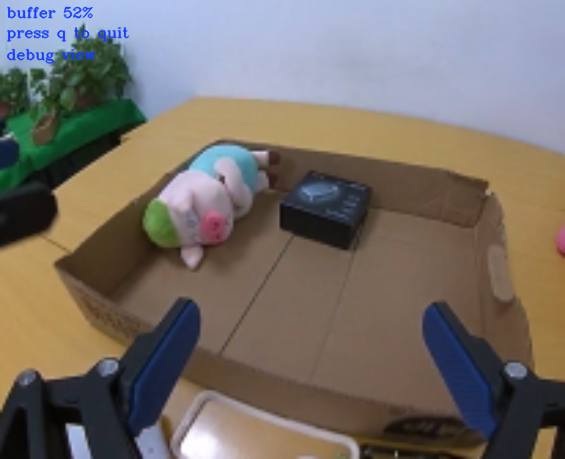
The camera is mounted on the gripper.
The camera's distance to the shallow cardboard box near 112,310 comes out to 24.7 centimetres.
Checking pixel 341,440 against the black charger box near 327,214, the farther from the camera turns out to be the black charger box near 327,214.
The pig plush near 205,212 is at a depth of 36.9 centimetres.
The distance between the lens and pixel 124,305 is 34.3 centimetres.
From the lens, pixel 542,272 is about 34.8 centimetres away.
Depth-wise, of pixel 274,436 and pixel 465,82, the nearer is pixel 274,436.
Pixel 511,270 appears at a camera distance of 36.0 centimetres.
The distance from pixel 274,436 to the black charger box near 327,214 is 26.4 centimetres.
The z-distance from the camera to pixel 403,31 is 71.6 centimetres.
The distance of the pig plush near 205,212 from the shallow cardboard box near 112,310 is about 16.4 centimetres.
